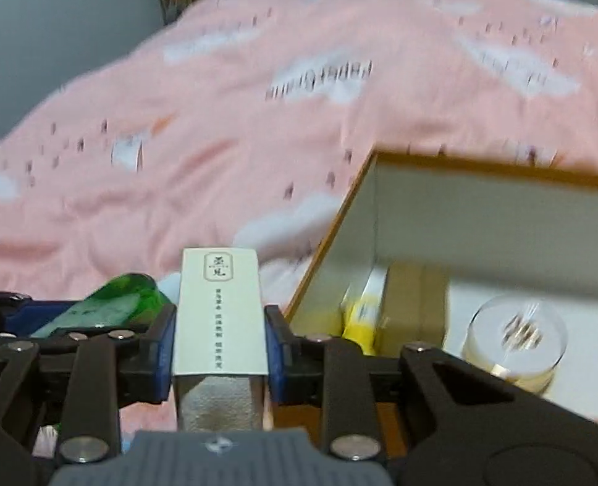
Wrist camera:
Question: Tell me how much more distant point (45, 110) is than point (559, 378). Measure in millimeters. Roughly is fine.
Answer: approx. 416 mm

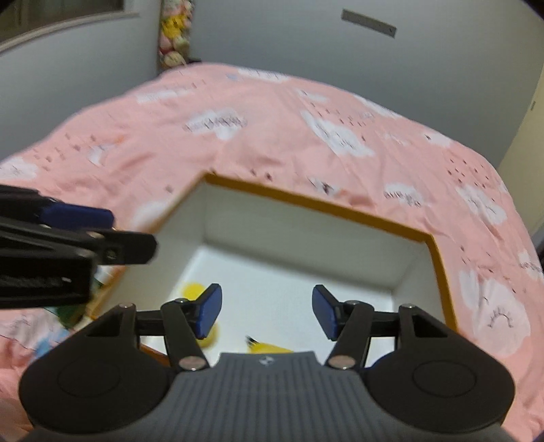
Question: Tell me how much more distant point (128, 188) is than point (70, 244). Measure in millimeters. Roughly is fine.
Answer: approx. 305 mm

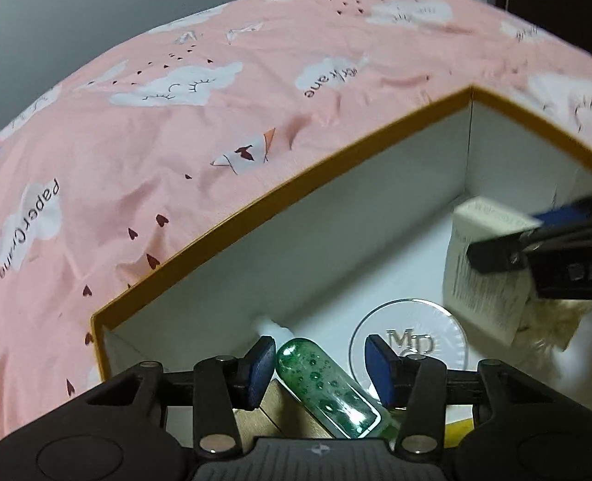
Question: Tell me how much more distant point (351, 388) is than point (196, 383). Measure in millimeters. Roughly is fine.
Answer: approx. 86 mm

